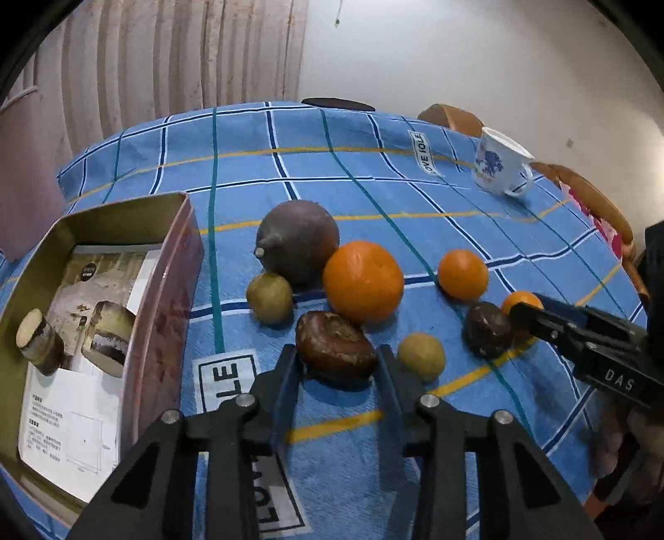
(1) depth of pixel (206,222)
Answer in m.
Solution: Its depth is about 0.19 metres.
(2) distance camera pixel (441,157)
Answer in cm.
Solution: About 37 centimetres.
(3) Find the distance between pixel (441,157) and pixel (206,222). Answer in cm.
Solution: Best guess: 38 centimetres.
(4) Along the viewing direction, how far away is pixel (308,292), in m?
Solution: Estimated at 0.16 metres.
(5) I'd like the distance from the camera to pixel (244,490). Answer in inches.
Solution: It's about 2 inches away.
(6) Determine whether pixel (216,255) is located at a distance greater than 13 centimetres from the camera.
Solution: Yes
